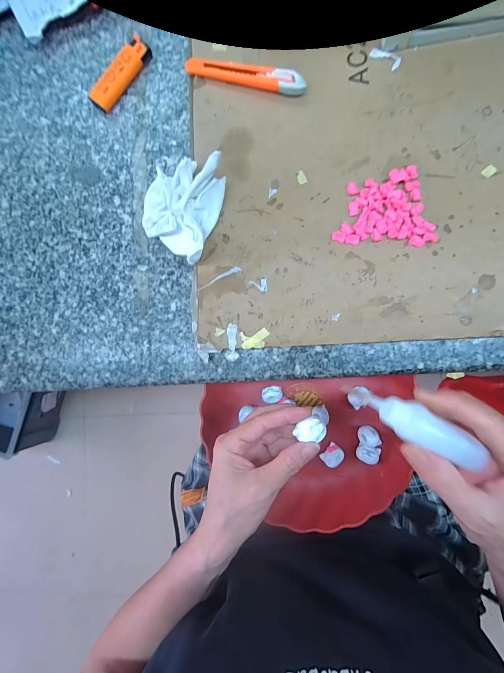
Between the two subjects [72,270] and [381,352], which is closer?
[381,352]

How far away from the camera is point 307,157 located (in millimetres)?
287

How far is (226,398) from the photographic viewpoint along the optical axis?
38.6 cm

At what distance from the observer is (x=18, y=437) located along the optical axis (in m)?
0.92

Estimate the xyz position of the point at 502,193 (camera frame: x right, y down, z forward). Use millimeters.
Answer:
(216, -123, 260)

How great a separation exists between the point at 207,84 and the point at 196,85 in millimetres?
11

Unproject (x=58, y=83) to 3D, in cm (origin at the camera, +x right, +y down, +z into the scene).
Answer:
(-21.7, -28.3, 34.0)

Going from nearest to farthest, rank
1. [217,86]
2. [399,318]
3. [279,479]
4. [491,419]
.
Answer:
[491,419]
[279,479]
[399,318]
[217,86]

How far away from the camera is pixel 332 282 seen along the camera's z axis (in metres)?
0.28

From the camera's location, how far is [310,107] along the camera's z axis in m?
0.29

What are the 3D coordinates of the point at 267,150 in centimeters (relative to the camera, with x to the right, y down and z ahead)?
(1.5, -17.8, 29.1)

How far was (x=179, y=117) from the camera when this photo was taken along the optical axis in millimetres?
317

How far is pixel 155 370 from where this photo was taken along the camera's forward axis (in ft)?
1.00

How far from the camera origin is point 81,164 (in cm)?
33.0

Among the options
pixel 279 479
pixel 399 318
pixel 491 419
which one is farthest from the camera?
pixel 399 318

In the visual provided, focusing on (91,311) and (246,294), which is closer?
(246,294)

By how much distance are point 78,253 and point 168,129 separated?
162 mm

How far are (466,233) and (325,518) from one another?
1.059ft

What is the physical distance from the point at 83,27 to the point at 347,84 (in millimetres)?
302

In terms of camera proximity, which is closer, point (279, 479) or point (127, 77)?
point (279, 479)

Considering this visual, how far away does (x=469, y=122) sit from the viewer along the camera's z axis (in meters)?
0.27

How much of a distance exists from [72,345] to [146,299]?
0.09 metres

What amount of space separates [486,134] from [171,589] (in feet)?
1.57
